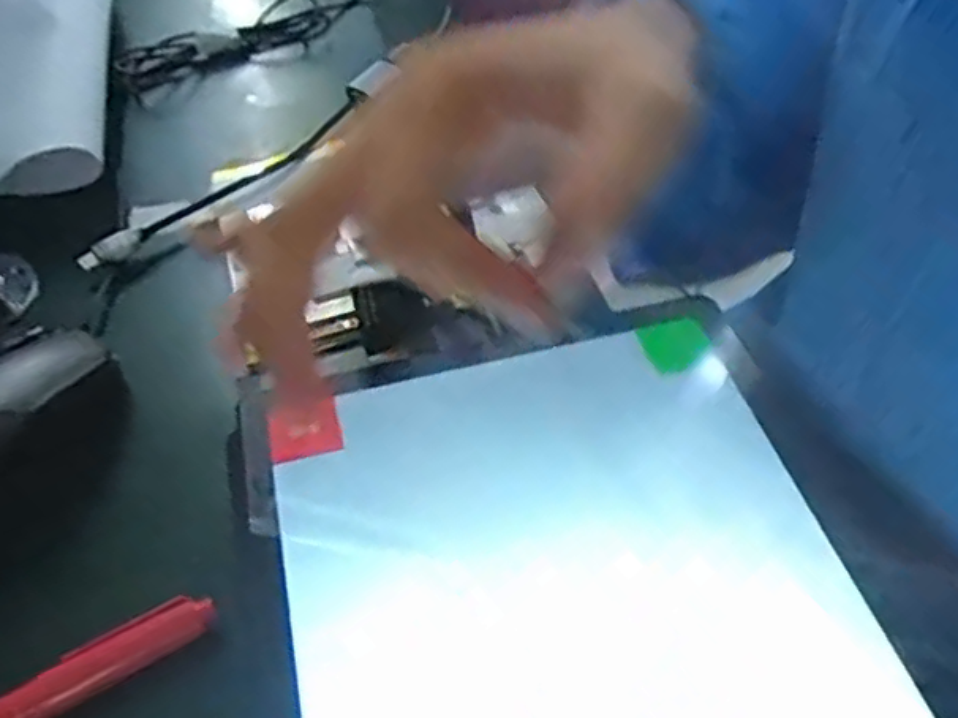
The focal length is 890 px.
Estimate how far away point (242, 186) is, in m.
0.391
